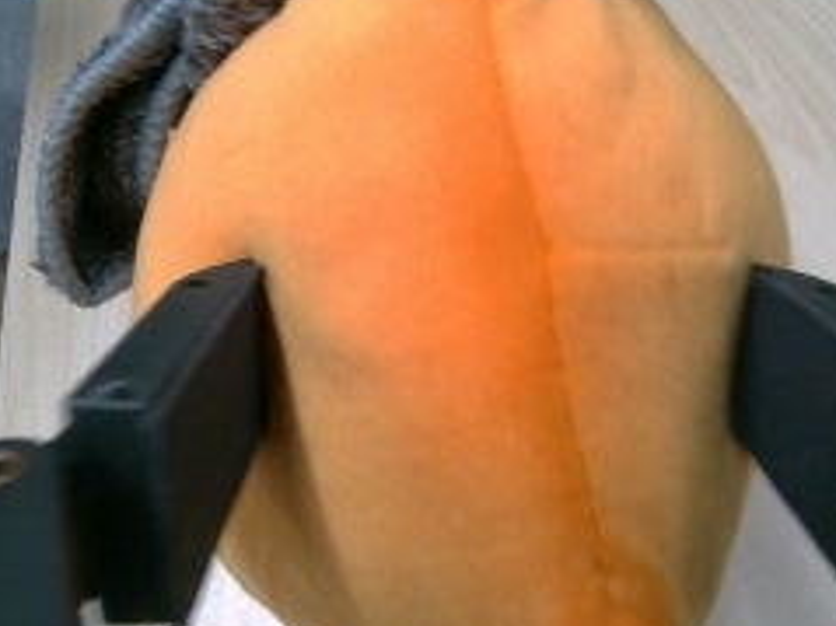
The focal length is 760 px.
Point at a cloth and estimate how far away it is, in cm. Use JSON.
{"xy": [120, 169], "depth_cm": 14.6}
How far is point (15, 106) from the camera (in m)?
1.336
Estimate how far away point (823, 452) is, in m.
0.077
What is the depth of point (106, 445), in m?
0.062
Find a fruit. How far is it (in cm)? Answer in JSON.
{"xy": [473, 271], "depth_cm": 8.1}
